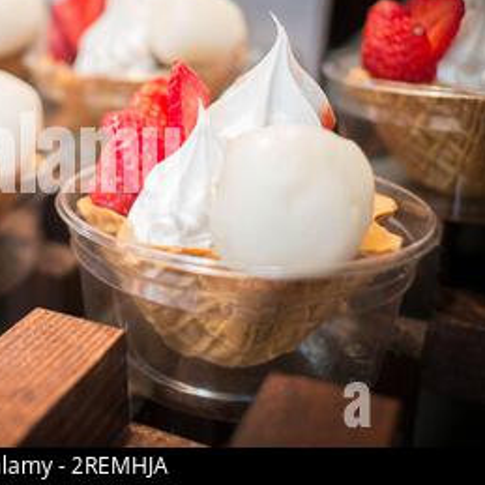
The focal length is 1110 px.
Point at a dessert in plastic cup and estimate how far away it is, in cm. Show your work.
Location: (244, 240)
Opposite edges: (68, 184), (401, 293)
Span in the image = sqrt((401 - 68)**2 + (293 - 184)**2) = 350 px
True span ~ 8.9 cm
Depth = focal length * true span / span in the image = 1110 * 8.9 / 350 = 28.2 cm
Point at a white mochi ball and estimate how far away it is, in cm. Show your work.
Location: (293, 199)
Opposite edges: (212, 220), (373, 176)
Span in the image = sqrt((373 - 212)**2 + (220 - 176)**2) = 167 px
True span ~ 3.9 cm
Depth = focal length * true span / span in the image = 1110 * 3.9 / 167 = 25.9 cm
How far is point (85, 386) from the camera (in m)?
0.25
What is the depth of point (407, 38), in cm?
32.3
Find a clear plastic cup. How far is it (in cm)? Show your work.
Location: (244, 311)
Opposite edges: (87, 311), (397, 308)
Span in the image = sqrt((397 - 87)**2 + (311 - 308)**2) = 310 px
True span ~ 8.0 cm
Depth = focal length * true span / span in the image = 1110 * 8.0 / 310 = 28.6 cm
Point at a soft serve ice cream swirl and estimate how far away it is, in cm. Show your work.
Location: (208, 143)
Opposite edges: (139, 240), (296, 60)
Span in the image = sqrt((296 - 139)**2 + (240 - 60)**2) = 239 px
True span ~ 6.2 cm
Depth = focal length * true span / span in the image = 1110 * 6.2 / 239 = 28.8 cm
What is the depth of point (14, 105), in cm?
34.6
